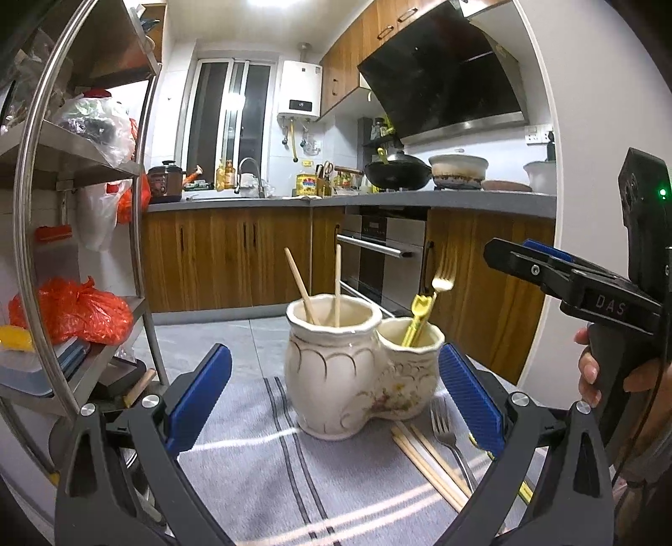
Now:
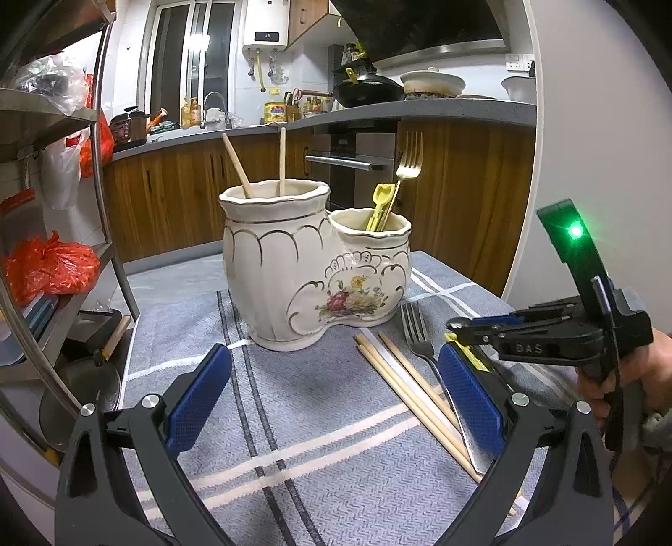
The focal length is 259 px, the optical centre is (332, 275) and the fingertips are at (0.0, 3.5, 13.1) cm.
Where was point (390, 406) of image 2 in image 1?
[418, 485]
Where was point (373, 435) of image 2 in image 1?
[405, 507]
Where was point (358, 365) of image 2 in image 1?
[393, 453]
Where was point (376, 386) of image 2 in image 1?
[407, 470]
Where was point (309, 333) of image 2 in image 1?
[354, 427]
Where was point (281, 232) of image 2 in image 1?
[343, 355]
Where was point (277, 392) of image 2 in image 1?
[325, 474]
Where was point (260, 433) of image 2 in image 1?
[312, 506]
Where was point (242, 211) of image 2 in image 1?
[312, 336]
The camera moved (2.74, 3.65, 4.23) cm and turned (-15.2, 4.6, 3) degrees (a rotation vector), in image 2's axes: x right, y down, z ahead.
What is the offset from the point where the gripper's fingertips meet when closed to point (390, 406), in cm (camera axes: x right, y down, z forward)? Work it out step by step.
In image 1: (418, 485)
Lens distortion: too large to triangulate
Depth by eye: about 16.8 cm
Right of the camera: about 4.2 cm
Down from the camera: about 9.5 cm
From the fingertips = (right, down, depth) - fingertips = (4.2, 9.5, 16.8) - (0.0, 3.5, 13.1) = (4.2, 6.0, 3.7) cm
Would closing now pinch that exact spot? no
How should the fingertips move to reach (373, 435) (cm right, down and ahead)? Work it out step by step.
In image 1: (405, 507)
Lens distortion: too large to triangulate
Depth by eye: about 14.7 cm
Right of the camera: about 2.7 cm
Down from the camera: about 10.6 cm
From the fingertips = (right, down, depth) - fingertips = (2.7, 10.6, 14.7) - (0.0, 3.5, 13.1) = (2.7, 7.1, 1.6) cm
Would closing now pinch that exact spot? no
